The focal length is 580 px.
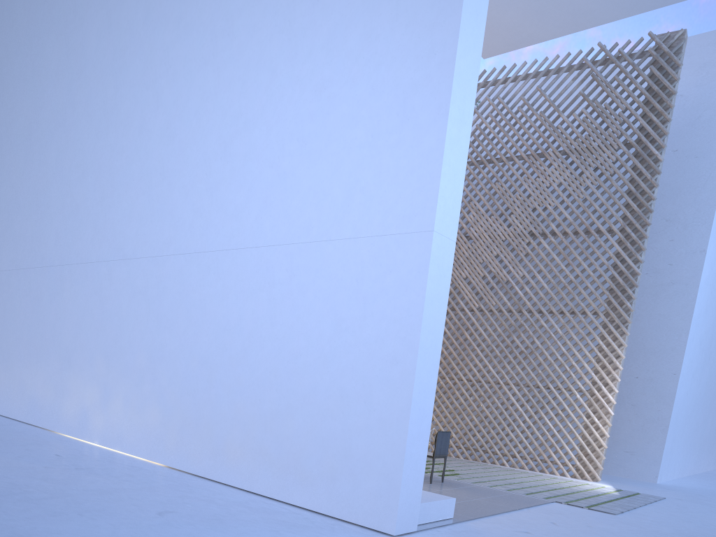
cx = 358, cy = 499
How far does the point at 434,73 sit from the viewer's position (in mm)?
2443

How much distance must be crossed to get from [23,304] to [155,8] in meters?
2.73

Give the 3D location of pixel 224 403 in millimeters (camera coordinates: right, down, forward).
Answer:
(-818, -591, 3514)

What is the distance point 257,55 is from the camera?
10.2 feet

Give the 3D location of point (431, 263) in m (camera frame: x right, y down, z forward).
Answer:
(0.32, -1.04, 2.54)

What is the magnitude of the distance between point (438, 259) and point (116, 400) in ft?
9.23

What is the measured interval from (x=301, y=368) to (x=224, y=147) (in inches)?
56.7

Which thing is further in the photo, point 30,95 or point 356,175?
point 30,95

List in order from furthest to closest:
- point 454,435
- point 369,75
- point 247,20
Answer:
point 454,435 → point 247,20 → point 369,75

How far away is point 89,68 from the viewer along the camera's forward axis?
420 cm

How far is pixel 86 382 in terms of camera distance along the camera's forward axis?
4.60 meters

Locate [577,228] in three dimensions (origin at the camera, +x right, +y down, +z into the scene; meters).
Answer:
(2.21, -2.73, 5.79)

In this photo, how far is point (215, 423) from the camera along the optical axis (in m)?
3.59

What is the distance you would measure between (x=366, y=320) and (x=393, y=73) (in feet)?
3.51

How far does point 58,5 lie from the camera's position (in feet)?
14.5

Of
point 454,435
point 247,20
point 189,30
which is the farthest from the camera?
point 454,435

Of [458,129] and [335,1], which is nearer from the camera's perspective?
[458,129]

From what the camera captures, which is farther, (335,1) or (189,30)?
(189,30)

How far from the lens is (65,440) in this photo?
468 centimetres

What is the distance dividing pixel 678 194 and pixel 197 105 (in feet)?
17.1

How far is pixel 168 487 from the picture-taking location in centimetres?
332

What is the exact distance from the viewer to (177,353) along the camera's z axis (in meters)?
3.78

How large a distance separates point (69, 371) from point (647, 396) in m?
5.91
